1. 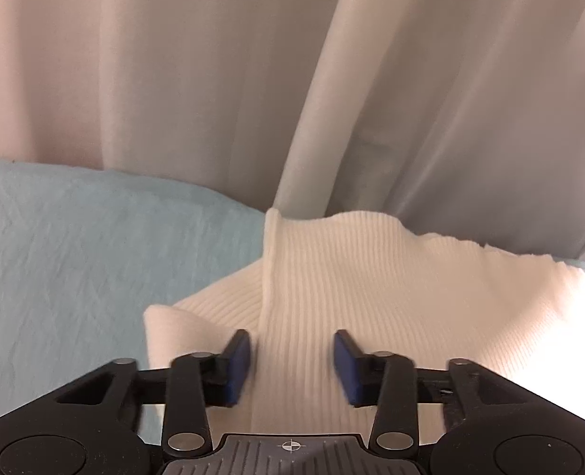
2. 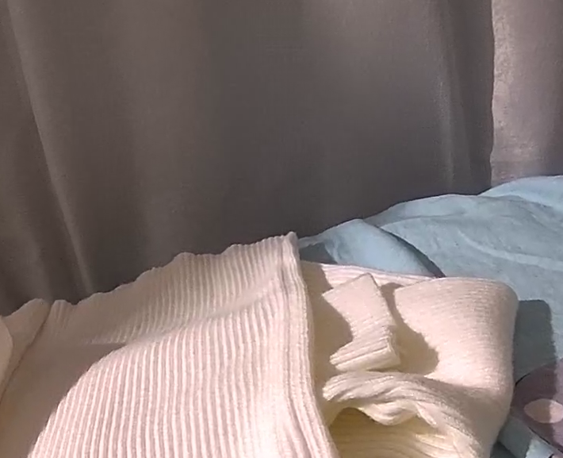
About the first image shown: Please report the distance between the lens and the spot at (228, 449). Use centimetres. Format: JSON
{"value_cm": 5.6}
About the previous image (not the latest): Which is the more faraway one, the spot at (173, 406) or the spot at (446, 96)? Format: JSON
{"value": "spot at (446, 96)"}
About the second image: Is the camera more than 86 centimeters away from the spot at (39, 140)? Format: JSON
{"value": false}
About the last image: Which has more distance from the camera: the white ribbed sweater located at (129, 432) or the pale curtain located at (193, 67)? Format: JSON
{"value": "pale curtain"}
